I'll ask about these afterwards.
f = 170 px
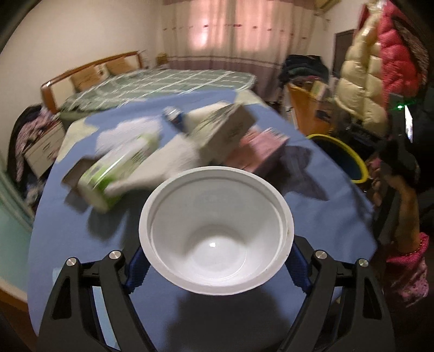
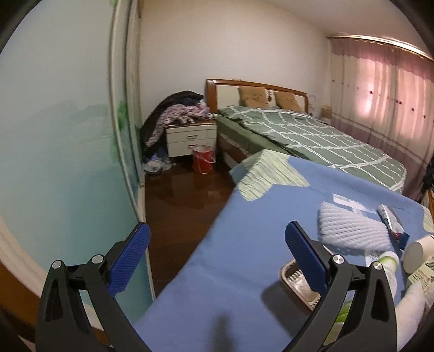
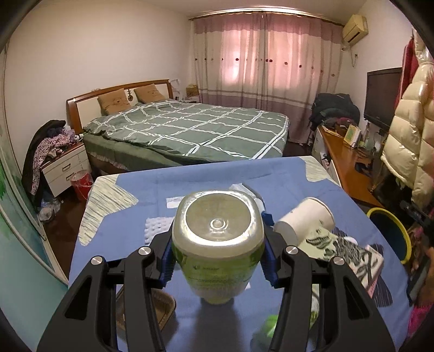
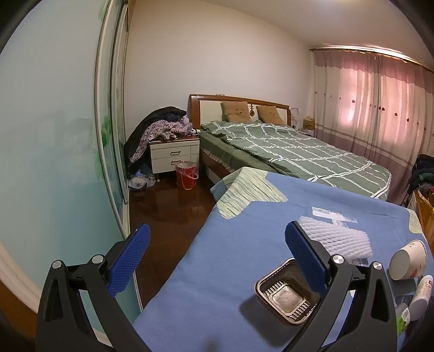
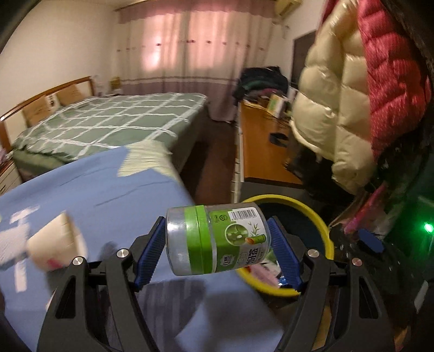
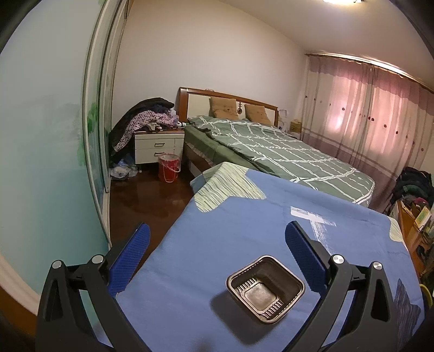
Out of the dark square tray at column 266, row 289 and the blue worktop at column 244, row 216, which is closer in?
dark square tray
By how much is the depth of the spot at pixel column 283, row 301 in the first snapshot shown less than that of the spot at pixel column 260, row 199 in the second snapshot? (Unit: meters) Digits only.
0.143
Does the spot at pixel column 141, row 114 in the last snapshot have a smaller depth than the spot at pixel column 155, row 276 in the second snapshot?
no
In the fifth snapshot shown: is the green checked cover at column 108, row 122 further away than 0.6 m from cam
yes
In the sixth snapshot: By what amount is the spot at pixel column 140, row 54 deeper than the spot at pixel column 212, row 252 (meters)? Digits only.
1.269
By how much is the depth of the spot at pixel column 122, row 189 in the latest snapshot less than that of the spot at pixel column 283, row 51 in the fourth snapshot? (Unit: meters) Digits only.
0.685
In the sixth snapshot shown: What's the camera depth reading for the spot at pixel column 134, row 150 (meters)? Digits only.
1.669
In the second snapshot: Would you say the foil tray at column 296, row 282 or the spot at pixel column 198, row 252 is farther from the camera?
spot at pixel column 198, row 252
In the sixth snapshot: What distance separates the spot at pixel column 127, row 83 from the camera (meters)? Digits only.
1.589
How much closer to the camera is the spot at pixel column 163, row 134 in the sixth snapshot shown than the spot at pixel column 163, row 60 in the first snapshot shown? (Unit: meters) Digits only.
0.982
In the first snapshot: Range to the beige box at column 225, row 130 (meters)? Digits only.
0.172
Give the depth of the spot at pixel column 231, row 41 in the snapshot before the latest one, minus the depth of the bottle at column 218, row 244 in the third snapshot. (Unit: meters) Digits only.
1.953
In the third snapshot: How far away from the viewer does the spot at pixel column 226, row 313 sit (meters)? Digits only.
0.151
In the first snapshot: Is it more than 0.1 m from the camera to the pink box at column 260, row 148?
yes
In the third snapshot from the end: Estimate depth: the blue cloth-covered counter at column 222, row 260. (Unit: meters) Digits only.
0.197
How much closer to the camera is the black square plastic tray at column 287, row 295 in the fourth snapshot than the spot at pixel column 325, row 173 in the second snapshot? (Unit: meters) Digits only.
0.176
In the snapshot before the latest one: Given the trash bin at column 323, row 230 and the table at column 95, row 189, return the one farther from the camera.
trash bin
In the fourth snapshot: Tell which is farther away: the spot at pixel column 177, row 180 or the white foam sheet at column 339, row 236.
spot at pixel column 177, row 180
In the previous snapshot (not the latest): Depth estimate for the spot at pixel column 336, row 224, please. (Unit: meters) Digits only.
0.330
